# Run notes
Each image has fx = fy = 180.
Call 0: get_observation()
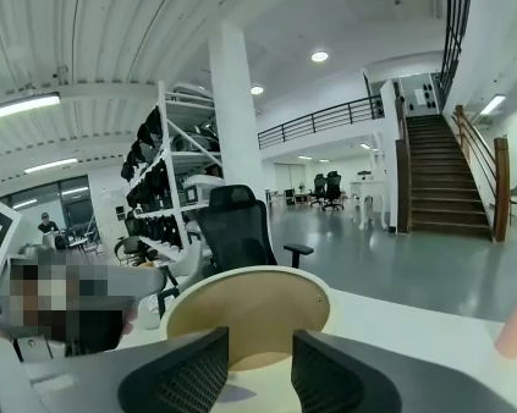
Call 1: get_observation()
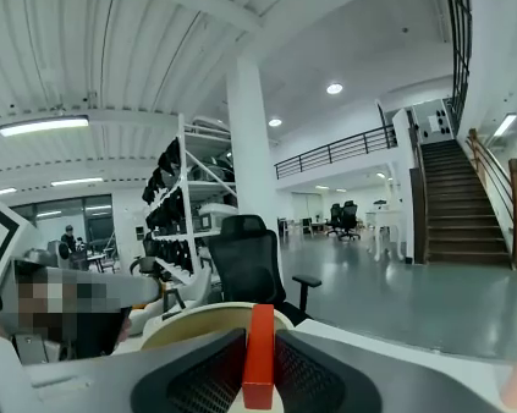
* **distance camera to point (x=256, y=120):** 63 inches.
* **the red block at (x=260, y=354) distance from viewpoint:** 3 inches.
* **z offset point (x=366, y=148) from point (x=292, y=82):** 28 inches.
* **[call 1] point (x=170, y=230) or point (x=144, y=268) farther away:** Point (x=144, y=268).
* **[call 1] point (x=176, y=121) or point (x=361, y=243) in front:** Point (x=176, y=121).
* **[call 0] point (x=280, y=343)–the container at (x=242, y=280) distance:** 5 inches.
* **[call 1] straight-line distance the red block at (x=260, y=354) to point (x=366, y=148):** 255 inches.
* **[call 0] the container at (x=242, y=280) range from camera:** 10 inches.
